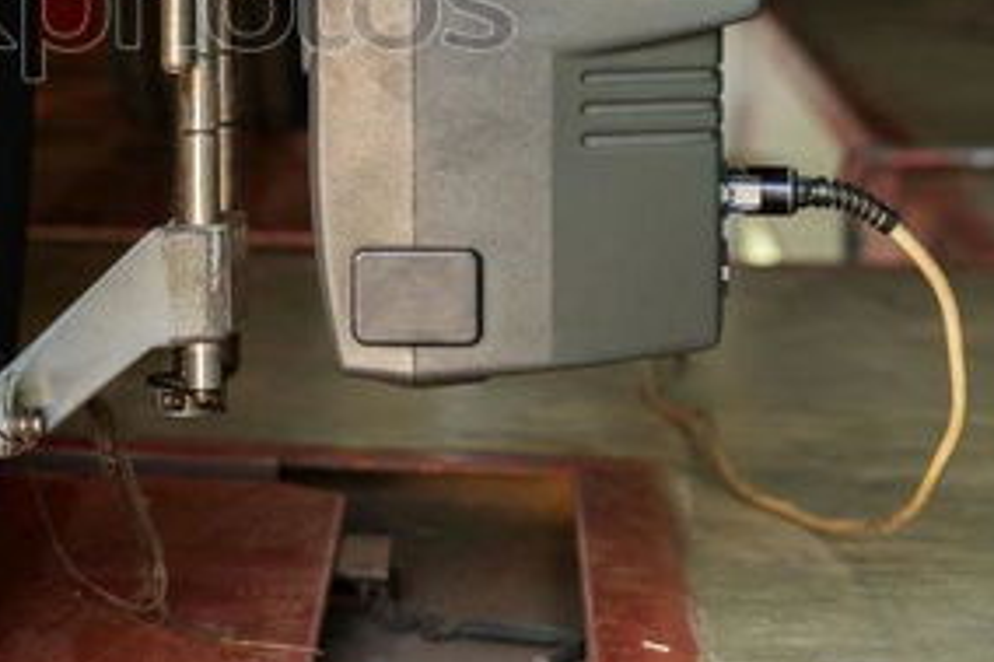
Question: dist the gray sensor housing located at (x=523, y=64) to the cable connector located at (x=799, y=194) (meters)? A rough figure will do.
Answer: 0.20 m

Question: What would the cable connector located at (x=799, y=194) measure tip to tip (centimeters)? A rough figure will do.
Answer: 8 cm

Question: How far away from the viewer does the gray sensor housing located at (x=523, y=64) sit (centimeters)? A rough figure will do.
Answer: 159 cm

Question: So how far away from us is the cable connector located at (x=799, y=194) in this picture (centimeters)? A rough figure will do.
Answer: 173 cm

